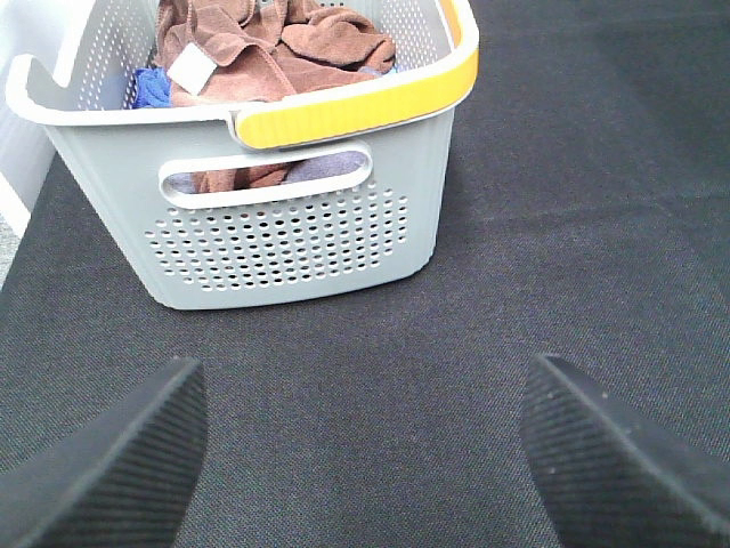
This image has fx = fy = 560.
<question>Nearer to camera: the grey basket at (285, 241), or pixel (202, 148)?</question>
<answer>The nearer to the camera, of the grey basket at (285, 241) and pixel (202, 148), is pixel (202, 148).</answer>
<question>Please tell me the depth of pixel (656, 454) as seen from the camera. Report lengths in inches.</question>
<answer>The camera sees pixel (656, 454) at a depth of 3.1 in.</answer>
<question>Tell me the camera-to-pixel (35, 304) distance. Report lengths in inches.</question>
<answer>From where the picture was taken, pixel (35, 304) is about 17.6 in away.</answer>
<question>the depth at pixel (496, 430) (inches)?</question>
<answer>From where the picture was taken, pixel (496, 430) is about 14.5 in away.</answer>
